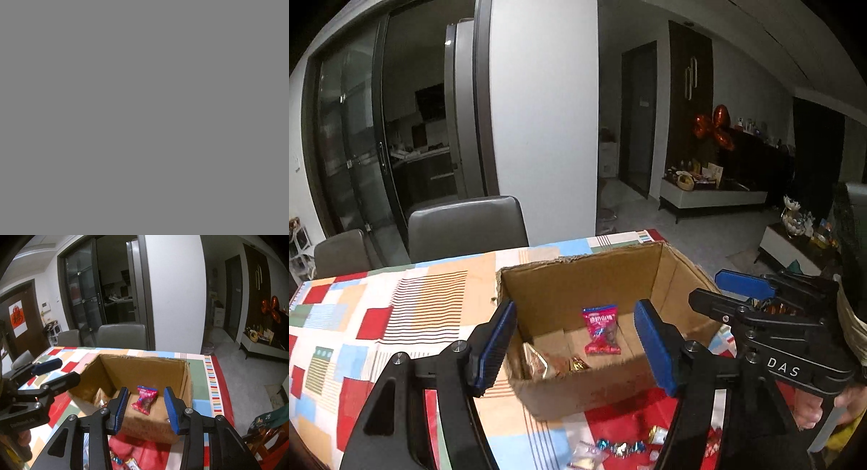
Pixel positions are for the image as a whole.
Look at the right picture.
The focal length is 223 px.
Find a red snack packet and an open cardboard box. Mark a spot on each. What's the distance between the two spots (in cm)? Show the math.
Red snack packet: at (601, 330), depth ~ 30.9 cm
Open cardboard box: at (541, 293), depth ~ 28.7 cm
Offset in the image plane ~ 10.3 cm
Depth offset = 30.9 - 28.7 = 2.2 cm
Total distance = sqrt(offset in the image plane**2 + depth offset**2) = sqrt(10.3**2 + 2.2**2) = 10.5 cm
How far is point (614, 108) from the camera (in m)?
3.001
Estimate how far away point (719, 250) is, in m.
1.774
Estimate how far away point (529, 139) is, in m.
1.110
